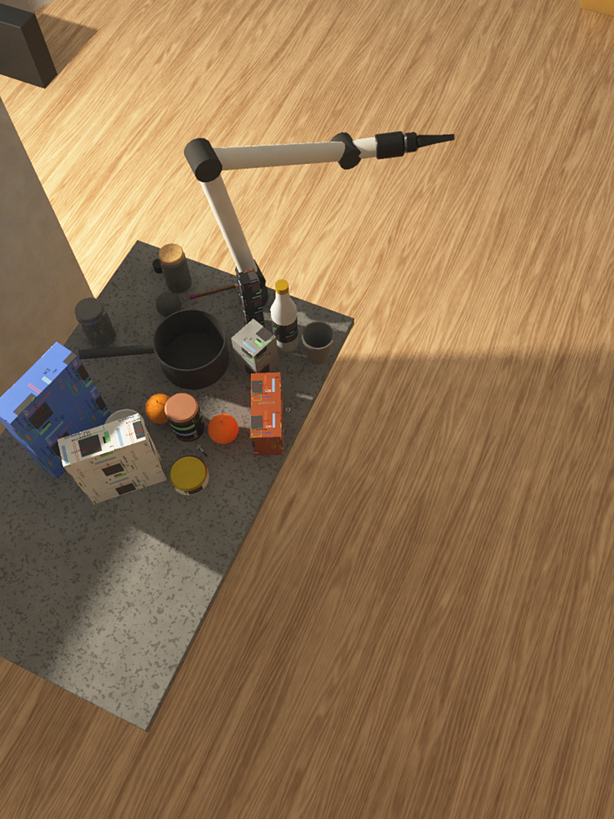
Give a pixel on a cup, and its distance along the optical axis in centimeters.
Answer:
[317,339], 179.0 centimeters

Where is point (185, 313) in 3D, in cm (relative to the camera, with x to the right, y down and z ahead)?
(-29.2, -22.8, 176.6)

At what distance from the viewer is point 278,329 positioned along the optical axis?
1.724 meters

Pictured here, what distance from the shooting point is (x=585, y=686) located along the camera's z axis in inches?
89.13

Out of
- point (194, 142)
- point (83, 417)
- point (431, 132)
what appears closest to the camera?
point (194, 142)

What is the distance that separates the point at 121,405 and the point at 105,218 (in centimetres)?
166.6

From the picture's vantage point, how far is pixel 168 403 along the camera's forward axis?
162.5 cm

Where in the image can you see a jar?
[95, 322]

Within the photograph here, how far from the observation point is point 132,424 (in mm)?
1483

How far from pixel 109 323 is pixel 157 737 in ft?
4.174

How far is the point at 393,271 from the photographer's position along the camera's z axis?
299.3 centimetres

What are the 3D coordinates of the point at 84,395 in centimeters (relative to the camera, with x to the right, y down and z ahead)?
(-47.6, -3.0, 157.7)

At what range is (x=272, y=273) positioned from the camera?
2.999 m

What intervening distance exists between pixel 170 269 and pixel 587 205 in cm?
208.8

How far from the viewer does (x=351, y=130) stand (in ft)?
11.014

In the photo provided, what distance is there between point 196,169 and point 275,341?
44.0 centimetres

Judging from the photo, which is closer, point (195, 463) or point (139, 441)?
point (139, 441)

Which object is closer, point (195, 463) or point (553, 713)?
point (195, 463)

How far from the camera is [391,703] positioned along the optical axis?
225.3 cm
